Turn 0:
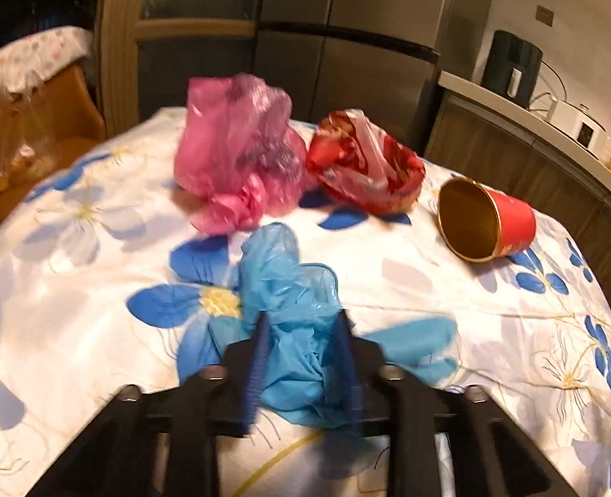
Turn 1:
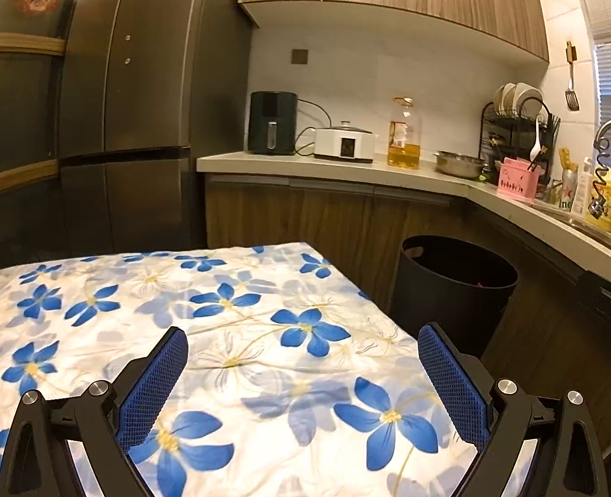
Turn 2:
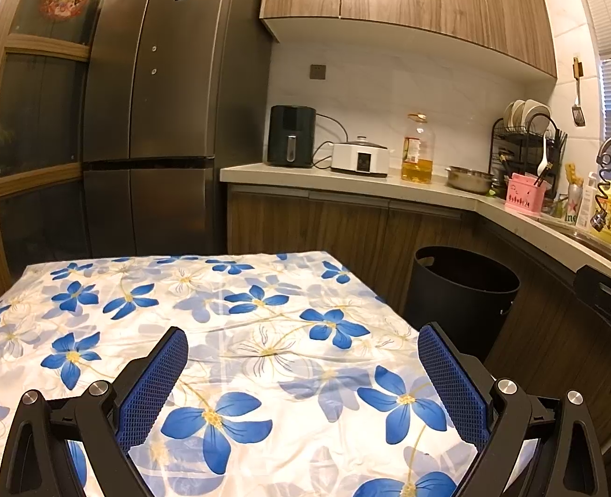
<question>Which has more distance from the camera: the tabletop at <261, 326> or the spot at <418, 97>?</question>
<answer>spot at <418, 97></answer>
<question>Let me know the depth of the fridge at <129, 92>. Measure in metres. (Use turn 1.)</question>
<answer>0.750</answer>
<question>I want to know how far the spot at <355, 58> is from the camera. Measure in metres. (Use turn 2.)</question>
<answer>1.294</answer>
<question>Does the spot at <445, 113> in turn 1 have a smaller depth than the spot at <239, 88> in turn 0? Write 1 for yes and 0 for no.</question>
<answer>0</answer>
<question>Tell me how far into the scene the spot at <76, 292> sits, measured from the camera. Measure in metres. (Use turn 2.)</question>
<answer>0.378</answer>
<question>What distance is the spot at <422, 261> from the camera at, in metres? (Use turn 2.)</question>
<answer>0.577</answer>
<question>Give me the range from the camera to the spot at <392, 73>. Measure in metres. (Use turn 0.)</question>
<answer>0.671</answer>
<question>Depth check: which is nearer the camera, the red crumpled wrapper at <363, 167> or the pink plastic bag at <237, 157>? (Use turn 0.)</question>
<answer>pink plastic bag</answer>
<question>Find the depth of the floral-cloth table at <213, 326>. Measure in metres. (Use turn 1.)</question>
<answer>0.334</answer>
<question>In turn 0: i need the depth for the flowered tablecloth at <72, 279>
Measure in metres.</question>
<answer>0.121</answer>
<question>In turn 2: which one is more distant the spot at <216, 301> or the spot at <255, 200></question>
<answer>spot at <255, 200></answer>
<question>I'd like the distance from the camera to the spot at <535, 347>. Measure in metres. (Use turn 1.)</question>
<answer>0.457</answer>
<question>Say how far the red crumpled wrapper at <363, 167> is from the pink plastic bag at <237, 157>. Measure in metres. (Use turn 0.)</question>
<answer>0.095</answer>
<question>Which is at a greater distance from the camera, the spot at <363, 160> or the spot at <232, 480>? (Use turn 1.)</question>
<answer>spot at <363, 160></answer>
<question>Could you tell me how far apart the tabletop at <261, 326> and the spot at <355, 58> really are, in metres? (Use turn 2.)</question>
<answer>1.507</answer>
